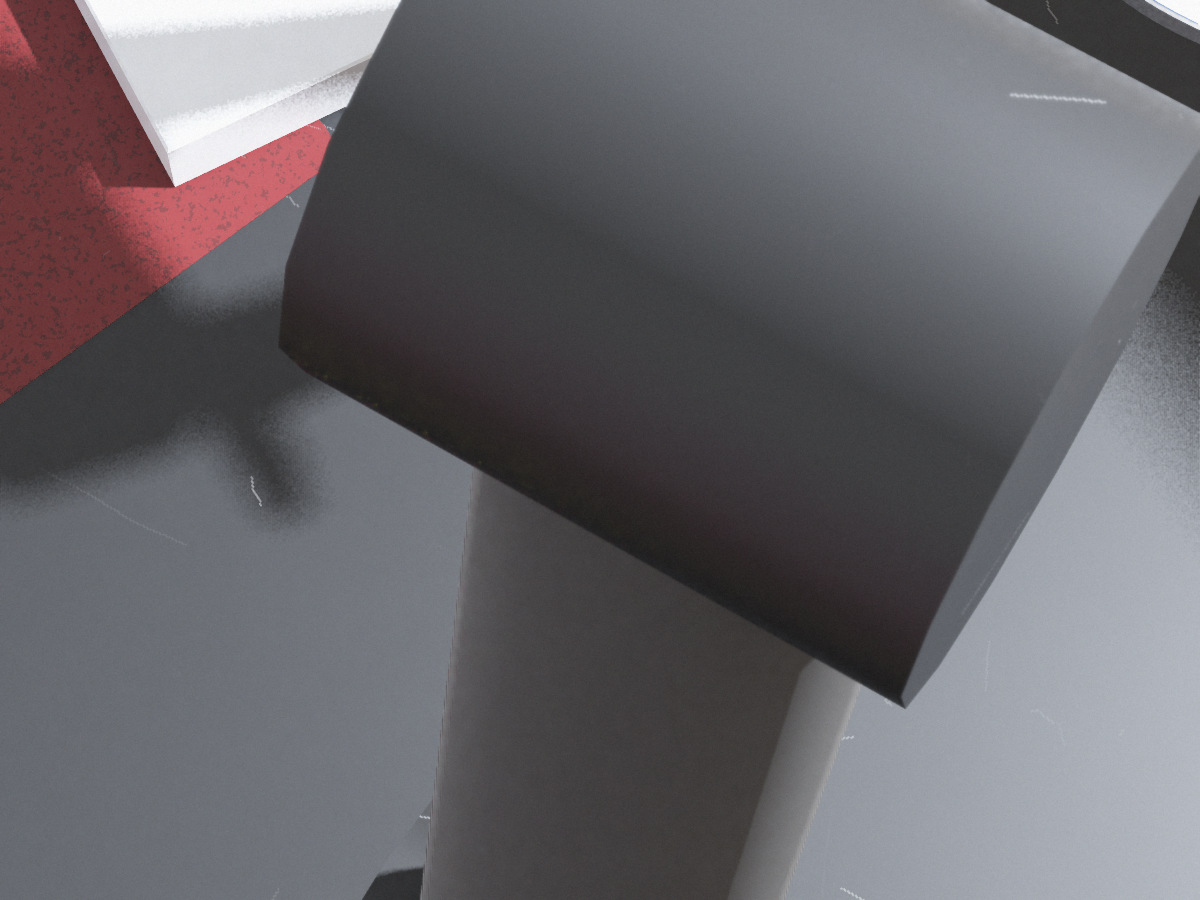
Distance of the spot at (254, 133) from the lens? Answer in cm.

103.4

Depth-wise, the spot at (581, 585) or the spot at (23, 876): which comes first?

spot at (581, 585)

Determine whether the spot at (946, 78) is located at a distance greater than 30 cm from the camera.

Yes.

